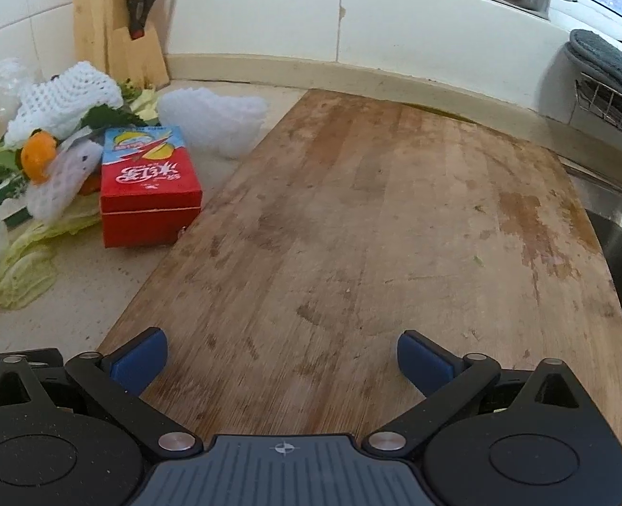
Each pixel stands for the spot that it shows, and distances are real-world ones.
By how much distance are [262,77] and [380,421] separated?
453 millimetres

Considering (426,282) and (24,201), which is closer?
(426,282)

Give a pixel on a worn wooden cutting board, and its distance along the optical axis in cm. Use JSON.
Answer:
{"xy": [381, 236], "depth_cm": 20.6}

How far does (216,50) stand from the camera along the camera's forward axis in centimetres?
44.9

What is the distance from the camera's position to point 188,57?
0.452 meters

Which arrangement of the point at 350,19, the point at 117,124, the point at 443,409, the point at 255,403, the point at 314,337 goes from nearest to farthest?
the point at 443,409 < the point at 255,403 < the point at 314,337 < the point at 117,124 < the point at 350,19

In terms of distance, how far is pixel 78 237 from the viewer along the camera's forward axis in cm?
22.2

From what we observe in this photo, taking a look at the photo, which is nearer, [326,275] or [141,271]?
[326,275]

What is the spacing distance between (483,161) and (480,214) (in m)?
0.085

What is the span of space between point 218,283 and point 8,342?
0.148 m

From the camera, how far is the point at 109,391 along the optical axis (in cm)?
6.5

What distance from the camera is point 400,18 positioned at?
0.352m

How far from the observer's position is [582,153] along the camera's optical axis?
1.171ft

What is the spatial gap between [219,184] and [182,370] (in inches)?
6.80

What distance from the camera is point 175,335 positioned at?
150 mm

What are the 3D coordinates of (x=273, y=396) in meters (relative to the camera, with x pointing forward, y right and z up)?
(0.135, -0.014, -0.058)

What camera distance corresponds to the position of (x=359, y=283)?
0.180 meters

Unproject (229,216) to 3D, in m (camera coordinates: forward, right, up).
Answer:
(0.211, -0.049, 0.022)
